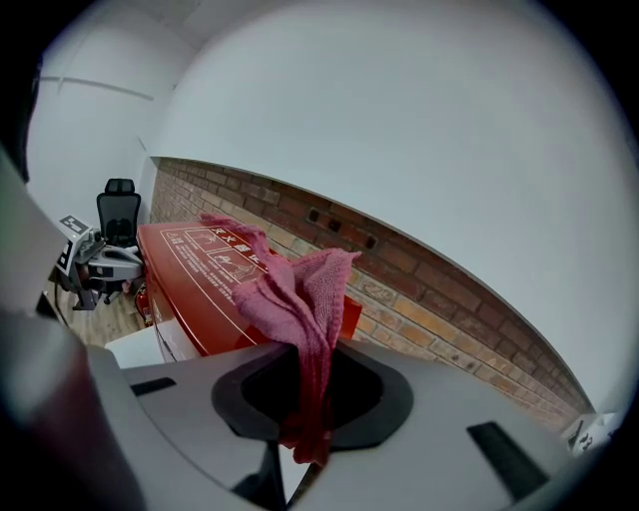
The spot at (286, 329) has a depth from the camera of 0.081m.
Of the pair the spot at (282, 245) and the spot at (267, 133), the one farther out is the spot at (282, 245).
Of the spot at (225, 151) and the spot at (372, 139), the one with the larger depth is the spot at (225, 151).
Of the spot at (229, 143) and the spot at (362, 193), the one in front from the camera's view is the spot at (362, 193).
